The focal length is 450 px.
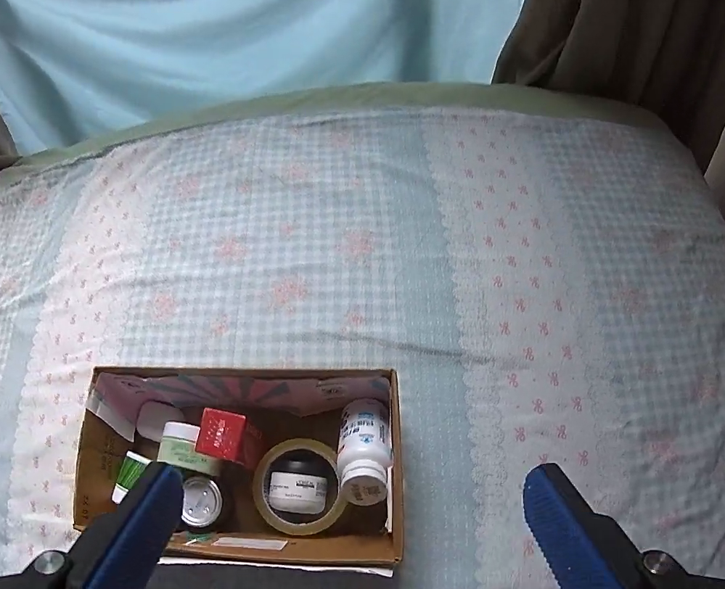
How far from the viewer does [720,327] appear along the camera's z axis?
0.45 metres

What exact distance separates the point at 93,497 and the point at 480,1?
3.305 ft

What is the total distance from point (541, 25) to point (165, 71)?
74.4cm

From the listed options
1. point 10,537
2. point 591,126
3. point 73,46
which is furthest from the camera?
point 73,46

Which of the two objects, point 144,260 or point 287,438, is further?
point 144,260

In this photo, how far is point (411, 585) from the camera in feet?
1.17

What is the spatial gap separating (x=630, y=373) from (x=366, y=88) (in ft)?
1.88

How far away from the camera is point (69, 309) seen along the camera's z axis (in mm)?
523

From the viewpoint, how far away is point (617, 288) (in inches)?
19.05

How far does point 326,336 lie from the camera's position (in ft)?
1.57

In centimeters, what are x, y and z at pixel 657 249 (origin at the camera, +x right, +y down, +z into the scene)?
(39.8, -7.3, 50.7)

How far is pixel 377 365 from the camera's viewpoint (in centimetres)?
46.3

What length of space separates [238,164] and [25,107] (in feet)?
2.54

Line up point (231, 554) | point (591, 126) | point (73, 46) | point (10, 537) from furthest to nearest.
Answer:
point (73, 46) → point (591, 126) → point (10, 537) → point (231, 554)

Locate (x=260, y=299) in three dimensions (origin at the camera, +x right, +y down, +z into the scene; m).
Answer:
(-0.117, 0.004, 0.506)

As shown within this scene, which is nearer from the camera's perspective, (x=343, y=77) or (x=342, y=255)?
(x=342, y=255)

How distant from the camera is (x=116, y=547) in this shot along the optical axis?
0.07m

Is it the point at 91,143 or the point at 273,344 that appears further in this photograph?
the point at 91,143

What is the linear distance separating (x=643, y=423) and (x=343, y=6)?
850 mm

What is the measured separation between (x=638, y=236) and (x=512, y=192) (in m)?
0.18

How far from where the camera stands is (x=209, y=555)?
1.002 feet

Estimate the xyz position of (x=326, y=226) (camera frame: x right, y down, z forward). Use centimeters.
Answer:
(-4.4, -8.3, 54.2)

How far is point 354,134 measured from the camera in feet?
1.99
